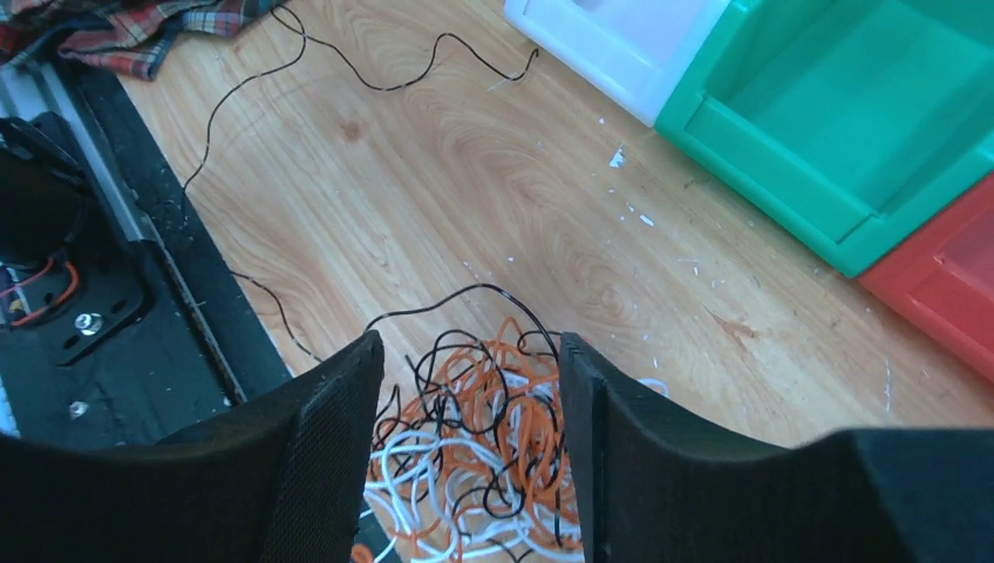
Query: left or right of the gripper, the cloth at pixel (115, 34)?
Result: Left
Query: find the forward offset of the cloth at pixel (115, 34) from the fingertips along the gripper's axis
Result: 30.6 centimeters
